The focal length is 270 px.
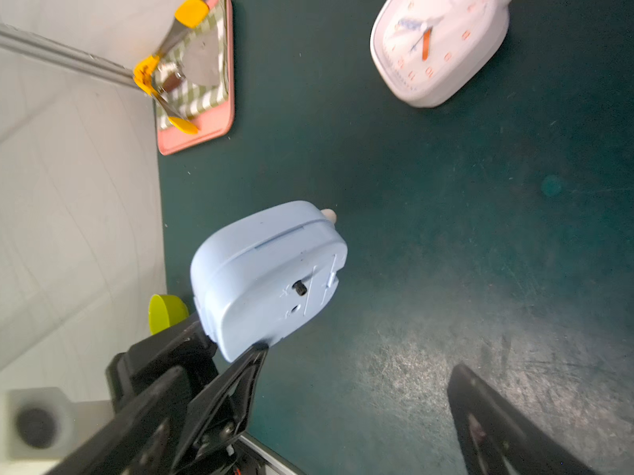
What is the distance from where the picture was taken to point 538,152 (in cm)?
20.6

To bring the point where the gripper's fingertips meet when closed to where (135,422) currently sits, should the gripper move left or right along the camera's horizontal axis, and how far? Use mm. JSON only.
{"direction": "left", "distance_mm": 50}

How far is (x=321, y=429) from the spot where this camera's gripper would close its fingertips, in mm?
318

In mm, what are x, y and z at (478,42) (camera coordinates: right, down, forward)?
(118, -134, 196)

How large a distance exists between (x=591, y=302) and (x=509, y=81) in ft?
0.545

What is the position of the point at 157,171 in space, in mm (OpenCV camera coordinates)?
(-412, -160, 676)

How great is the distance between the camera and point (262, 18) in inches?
15.63

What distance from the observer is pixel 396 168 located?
27.6cm

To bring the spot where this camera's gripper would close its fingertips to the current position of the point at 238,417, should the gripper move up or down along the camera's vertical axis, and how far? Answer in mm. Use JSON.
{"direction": "down", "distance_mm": 74}

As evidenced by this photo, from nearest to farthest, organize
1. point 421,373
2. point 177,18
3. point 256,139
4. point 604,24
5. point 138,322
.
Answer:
1. point 604,24
2. point 421,373
3. point 256,139
4. point 177,18
5. point 138,322

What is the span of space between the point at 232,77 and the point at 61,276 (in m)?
0.508

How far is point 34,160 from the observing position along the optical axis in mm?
511

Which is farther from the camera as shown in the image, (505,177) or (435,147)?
(435,147)

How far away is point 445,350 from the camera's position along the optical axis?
0.252m

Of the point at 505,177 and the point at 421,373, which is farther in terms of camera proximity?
the point at 421,373

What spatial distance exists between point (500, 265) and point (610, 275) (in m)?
0.061

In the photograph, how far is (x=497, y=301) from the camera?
0.741 ft

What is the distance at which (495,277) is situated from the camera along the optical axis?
0.742ft

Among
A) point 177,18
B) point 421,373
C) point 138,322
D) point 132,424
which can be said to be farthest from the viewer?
point 138,322

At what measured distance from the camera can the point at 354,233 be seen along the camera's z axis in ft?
1.016

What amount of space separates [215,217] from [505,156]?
17.52 inches

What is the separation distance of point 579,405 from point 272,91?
0.448 metres

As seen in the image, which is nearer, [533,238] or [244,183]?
[533,238]

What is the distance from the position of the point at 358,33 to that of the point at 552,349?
33.5cm

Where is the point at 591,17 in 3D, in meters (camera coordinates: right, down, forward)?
(0.190, -0.142, 0.185)

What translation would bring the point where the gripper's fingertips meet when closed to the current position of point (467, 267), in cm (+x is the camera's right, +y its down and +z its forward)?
(13.4, -2.4, 14.2)

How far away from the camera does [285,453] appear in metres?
0.403
